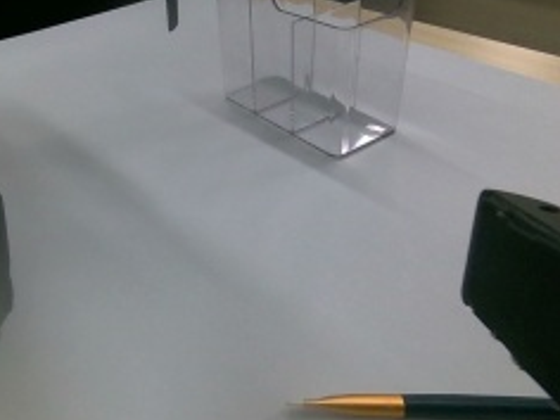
Can you tell how far point (183,411) is from the camera? Report lengths in m. Format: JSON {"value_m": 0.198}
Depth estimate for point (207,8), please. Report lengths in m. Format: JSON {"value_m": 0.602}
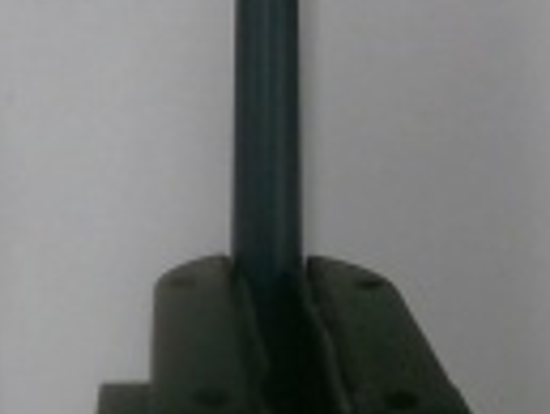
Can you tell how far point (492,74) is from the camera? Report lengths in m. Format: JSON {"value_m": 0.196}
Depth estimate for point (488,411), please. Report lengths in m. Format: JSON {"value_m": 0.183}
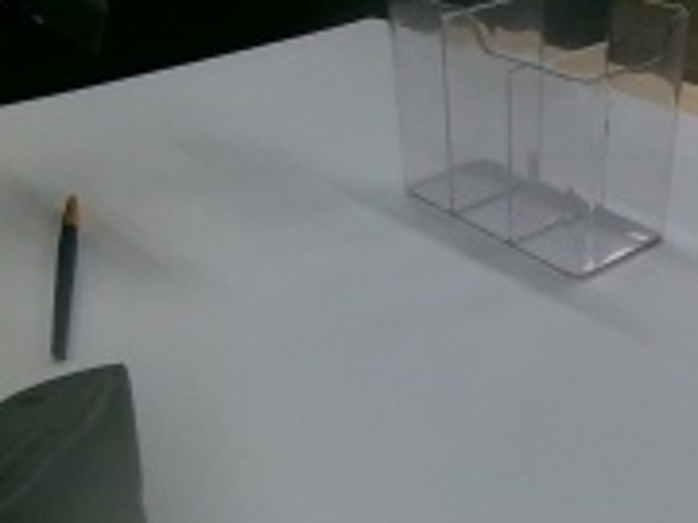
Can you tell how far point (106,412) is from the camera? Report lengths in m. Format: JSON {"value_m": 0.081}
Depth estimate for point (339,304), please. Report lengths in m. Format: JSON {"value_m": 0.350}
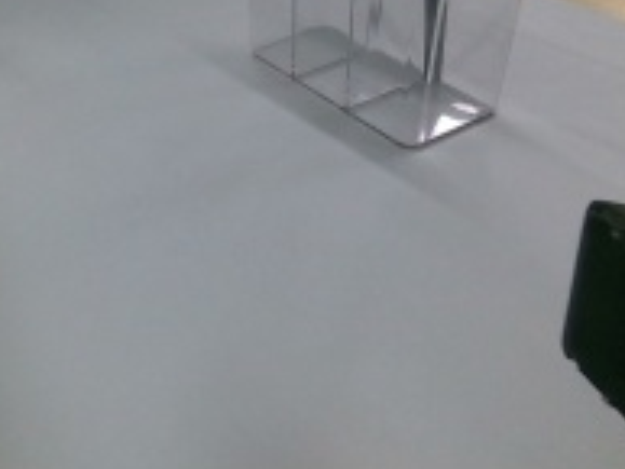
Can you tell how far point (85,166) is from the camera? Report lengths in m. Format: JSON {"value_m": 0.305}
Depth estimate for point (215,156), please. Report lengths in m. Format: JSON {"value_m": 0.314}
